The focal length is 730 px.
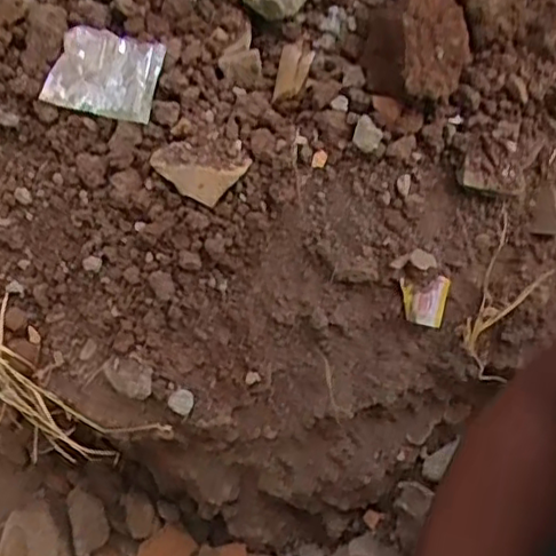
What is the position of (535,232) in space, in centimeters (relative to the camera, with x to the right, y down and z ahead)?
(17.1, -3.0, 49.2)

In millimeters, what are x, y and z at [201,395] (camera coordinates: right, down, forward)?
(-54, 83, 518)

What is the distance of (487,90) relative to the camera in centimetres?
47.2

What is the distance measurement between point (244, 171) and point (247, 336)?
120mm

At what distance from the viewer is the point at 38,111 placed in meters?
0.513

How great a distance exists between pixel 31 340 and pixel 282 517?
0.834ft

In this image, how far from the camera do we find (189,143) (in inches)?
19.09

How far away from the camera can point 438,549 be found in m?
0.378

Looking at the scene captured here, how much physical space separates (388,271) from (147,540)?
336 millimetres

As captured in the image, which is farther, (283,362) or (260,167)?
(283,362)

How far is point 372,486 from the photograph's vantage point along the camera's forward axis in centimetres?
57.7

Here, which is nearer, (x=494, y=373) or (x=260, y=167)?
(x=260, y=167)

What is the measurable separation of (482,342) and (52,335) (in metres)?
0.310

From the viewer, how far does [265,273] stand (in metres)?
0.508

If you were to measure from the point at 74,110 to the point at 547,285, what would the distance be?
0.346 meters

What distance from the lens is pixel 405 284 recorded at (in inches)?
19.69

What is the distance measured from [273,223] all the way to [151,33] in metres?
0.165

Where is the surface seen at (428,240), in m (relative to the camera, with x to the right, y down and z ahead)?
(0.102, -0.025, 0.500)

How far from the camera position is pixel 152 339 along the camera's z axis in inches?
19.91

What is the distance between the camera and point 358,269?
1.623 ft
